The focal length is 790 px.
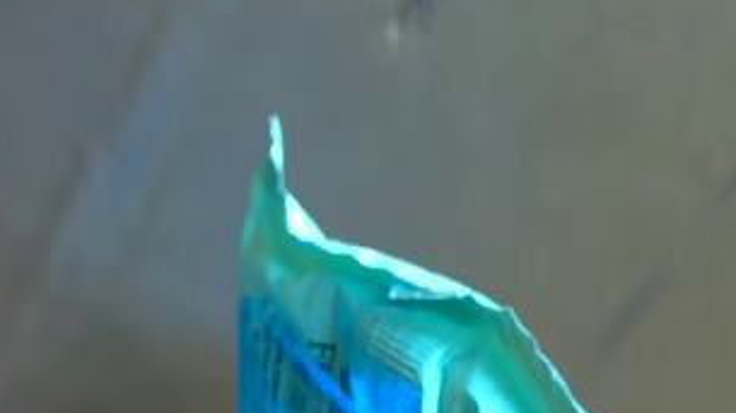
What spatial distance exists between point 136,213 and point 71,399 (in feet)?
0.18

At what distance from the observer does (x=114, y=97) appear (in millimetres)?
185

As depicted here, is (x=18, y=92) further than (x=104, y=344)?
No

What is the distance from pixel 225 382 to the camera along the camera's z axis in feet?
0.70

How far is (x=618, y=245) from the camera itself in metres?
0.20

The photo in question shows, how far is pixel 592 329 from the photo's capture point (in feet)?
0.70

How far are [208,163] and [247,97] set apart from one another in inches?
0.71

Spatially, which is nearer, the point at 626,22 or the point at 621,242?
the point at 626,22

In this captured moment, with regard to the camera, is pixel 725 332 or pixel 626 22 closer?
pixel 626 22

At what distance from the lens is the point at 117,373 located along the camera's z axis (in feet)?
0.69

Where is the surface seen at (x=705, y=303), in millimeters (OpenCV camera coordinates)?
(97, 27, 212)

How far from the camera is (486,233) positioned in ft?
0.66

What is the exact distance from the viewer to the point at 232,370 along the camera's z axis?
8.34 inches

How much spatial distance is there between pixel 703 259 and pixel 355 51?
109 millimetres

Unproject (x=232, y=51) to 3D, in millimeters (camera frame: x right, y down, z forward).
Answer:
(-28, -33, 182)

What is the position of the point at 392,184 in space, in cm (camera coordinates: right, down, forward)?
(0.7, -0.5, 19.5)

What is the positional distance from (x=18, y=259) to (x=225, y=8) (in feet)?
0.25

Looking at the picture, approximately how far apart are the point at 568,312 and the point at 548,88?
2.50 inches

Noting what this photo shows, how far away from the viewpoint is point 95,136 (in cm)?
18.9

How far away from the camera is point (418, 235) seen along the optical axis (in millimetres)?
199

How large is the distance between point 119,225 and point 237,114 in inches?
1.55
